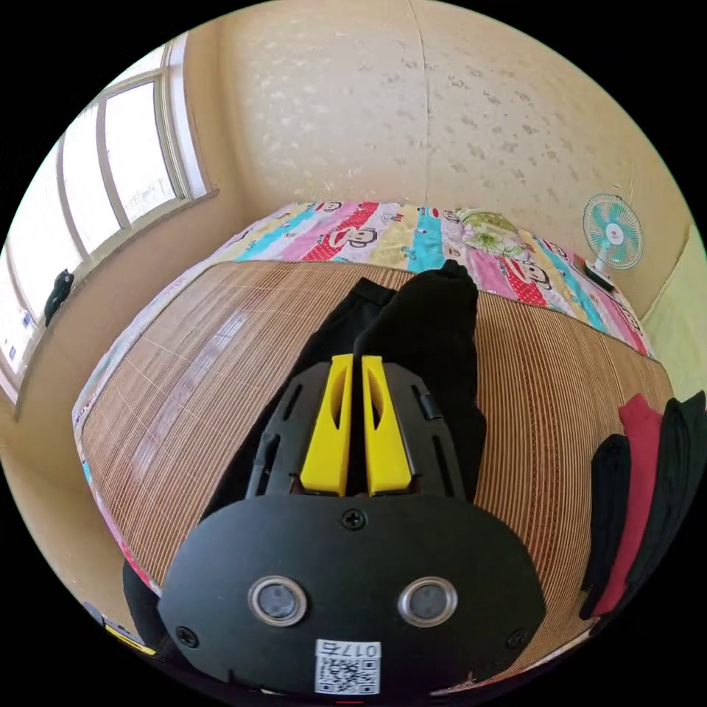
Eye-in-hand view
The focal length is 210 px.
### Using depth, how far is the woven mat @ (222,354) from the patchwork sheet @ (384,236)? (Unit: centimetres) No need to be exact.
59 cm

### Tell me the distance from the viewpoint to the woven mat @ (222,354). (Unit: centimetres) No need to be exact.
36 cm

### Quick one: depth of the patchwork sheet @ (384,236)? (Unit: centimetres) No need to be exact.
61 cm

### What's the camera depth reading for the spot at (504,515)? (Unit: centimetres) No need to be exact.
18 cm

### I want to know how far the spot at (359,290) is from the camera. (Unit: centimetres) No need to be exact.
37 cm

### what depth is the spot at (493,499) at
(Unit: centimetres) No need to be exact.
19 cm

